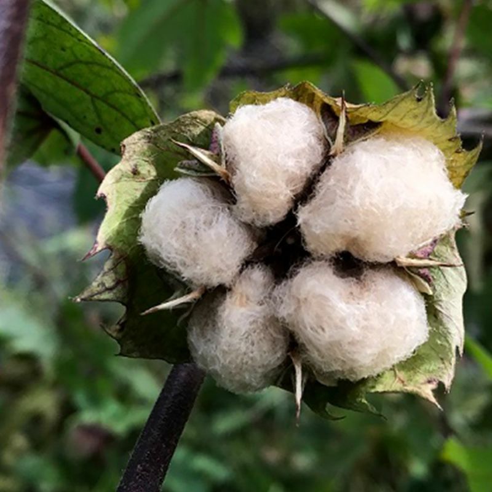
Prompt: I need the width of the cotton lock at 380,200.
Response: 1.0 inches.

